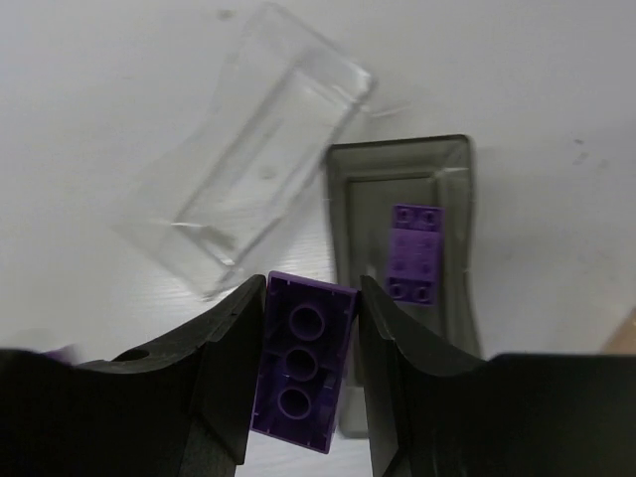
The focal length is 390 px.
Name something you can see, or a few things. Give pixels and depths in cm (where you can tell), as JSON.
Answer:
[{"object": "clear tray", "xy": [253, 189]}, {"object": "purple lego", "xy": [302, 363], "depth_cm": 12.7}, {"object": "dark smoky tray", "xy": [343, 199], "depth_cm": 27.5}]

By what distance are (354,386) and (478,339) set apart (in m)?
0.092

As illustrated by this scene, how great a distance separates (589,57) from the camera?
0.872ft

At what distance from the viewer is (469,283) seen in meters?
0.269

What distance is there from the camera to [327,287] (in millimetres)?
123

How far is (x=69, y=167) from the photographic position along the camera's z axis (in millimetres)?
310

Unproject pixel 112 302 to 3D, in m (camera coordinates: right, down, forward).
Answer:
(-0.166, 0.052, 0.301)

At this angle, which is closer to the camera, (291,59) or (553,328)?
(553,328)

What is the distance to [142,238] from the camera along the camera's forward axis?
0.985ft

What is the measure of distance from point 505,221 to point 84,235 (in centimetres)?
31.7

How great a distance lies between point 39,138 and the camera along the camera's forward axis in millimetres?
315

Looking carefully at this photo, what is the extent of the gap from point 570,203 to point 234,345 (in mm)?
258

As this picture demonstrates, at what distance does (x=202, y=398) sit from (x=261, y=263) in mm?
218

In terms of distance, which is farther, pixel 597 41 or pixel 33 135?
pixel 33 135

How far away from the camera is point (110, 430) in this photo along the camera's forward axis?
48mm

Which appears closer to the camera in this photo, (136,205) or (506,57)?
(506,57)

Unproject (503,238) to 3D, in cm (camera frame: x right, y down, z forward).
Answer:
(12.2, 0.2, 26.8)

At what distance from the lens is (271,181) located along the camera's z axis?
28.9 centimetres
